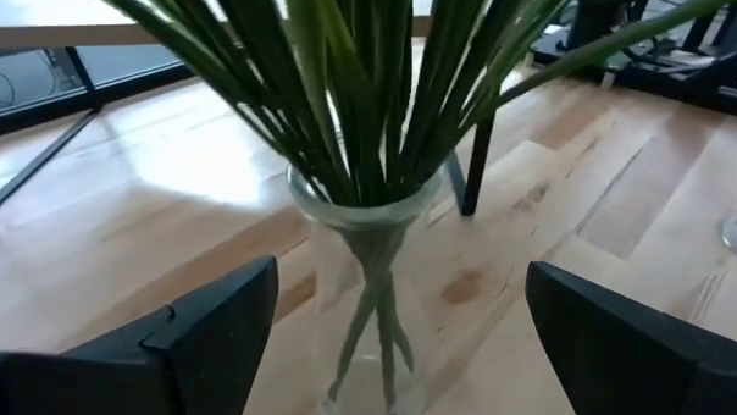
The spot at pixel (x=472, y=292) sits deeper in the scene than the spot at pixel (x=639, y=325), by 18.7 cm.
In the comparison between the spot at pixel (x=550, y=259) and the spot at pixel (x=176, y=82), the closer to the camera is the spot at pixel (x=550, y=259).
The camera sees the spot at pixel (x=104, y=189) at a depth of 34.8 cm.
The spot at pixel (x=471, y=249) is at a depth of 28.5 cm.
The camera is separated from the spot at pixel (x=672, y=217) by 30.5 cm.
